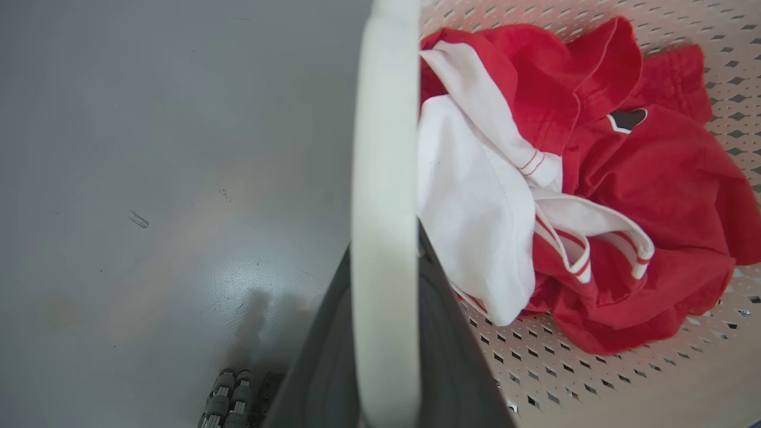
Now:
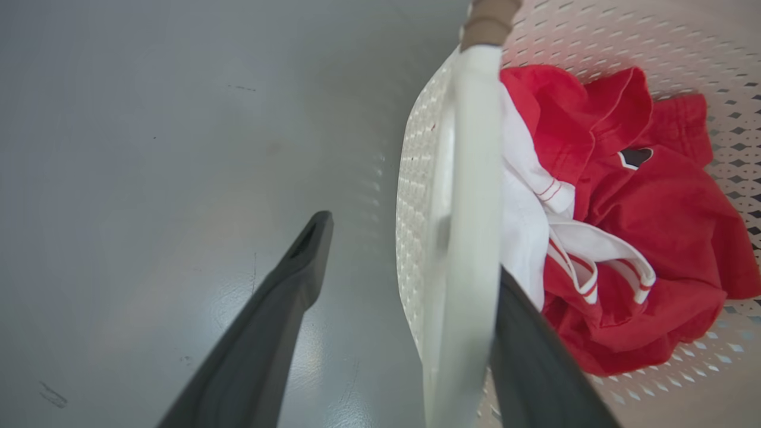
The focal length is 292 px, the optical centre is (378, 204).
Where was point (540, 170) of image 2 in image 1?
[520, 142]
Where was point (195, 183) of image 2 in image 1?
[160, 186]
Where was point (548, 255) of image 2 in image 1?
[535, 234]
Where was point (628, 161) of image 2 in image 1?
[619, 125]
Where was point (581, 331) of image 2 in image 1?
[578, 310]
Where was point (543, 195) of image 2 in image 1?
[525, 168]
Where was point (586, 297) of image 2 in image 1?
[578, 276]
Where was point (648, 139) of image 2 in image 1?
[641, 99]
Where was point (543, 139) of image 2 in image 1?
[523, 108]
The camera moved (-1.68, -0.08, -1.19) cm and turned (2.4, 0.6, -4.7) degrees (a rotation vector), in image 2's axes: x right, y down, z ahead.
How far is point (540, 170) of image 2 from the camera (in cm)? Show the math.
Same point in image 1: (520, 142)
Lens distortion: small
Corrected for the turn = (520, 142) rotated by (-2.4, -0.6, 4.7) degrees = (519, 166)
Shift in x = 519 − 540 = -21 px
Pixels from centre = 519 − 378 = 141 px
Depth = (focal length × move right − pixels from centre × move ahead) / shift = (292 × (-1.68) − 141 × (-1.19)) / (-21) = (-490.56 − (-167.79)) / (-21) = -322.77 / (-21) = 15.4 cm
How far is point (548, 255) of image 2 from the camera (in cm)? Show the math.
Same point in image 1: (535, 234)
Lens distortion: small
Corrected for the turn = (535, 234) rotated by (-2.4, -0.6, 4.7) degrees = (529, 259)
Shift in x = 529 − 548 = -19 px
Pixels from centre = 529 − 378 = 151 px
Depth = (focal length × move right − pixels from centre × move ahead) / shift = (292 × (-1.68) − 151 × (-1.19)) / (-19) = (-490.56 − (-179.69)) / (-19) = -310.87 / (-19) = 16.4 cm
